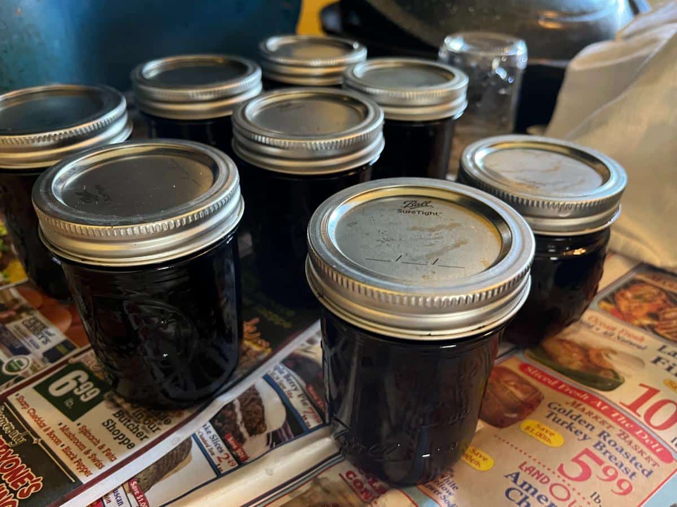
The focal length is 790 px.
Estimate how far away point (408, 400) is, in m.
0.269
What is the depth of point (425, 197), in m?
0.297
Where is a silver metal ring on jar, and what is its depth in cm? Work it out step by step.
Pixel: (420, 259)
Endpoints: (308, 249), (527, 269)
Span in pixels = √((527 − 308)² + (269 − 249)²) = 220 px
Actual span ≈ 7.3 cm
Depth = focal length × actual span ÷ span in pixels = 790 × 7.3 ÷ 220 = 26.2 cm
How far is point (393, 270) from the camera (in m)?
0.256
